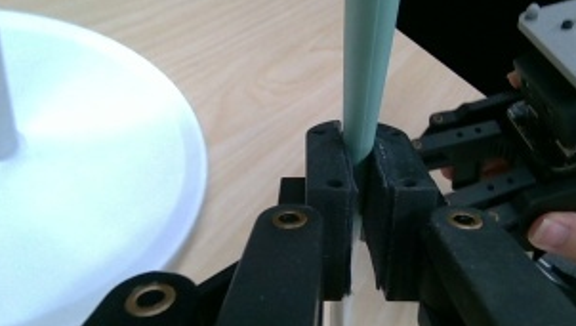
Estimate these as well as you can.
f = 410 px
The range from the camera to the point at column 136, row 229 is 215 millimeters.
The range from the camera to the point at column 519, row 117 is 201 millimeters.
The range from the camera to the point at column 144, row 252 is 209 millimeters.
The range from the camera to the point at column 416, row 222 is 80 millimeters.
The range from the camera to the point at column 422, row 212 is 80 millimeters.
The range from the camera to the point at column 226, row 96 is 309 millimeters.
